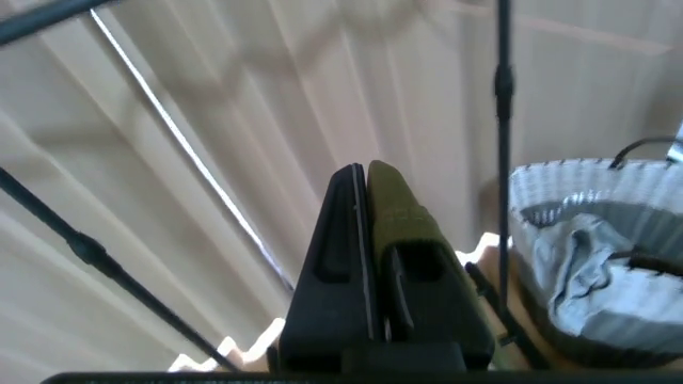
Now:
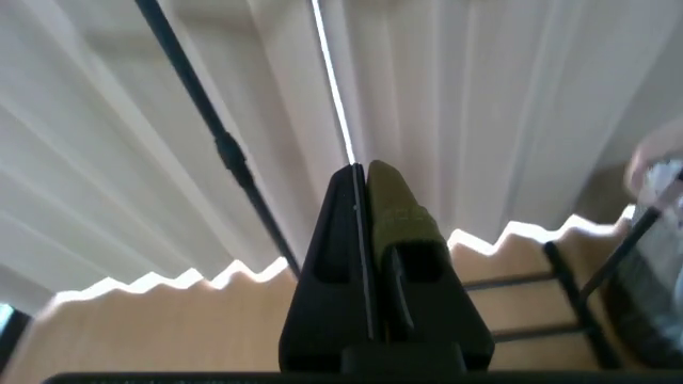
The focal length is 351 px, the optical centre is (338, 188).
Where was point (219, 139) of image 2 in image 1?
[72, 240]
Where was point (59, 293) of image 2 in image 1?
out of view
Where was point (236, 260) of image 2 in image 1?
[179, 354]
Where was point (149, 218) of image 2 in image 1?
[70, 330]
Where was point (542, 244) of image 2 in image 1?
[463, 264]
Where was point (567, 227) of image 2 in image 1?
[482, 247]
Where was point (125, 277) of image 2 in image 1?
out of view
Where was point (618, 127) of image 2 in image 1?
[469, 152]
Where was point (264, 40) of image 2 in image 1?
[134, 145]
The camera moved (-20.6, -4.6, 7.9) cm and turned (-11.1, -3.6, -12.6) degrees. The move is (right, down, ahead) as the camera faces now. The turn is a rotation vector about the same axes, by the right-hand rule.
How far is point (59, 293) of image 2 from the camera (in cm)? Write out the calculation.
Same point in image 1: out of view, so can't triangulate
Estimated depth ≈ 138.0 cm
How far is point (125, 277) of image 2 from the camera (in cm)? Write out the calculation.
Same point in image 1: out of view, so can't triangulate
Estimated depth ≈ 129.9 cm
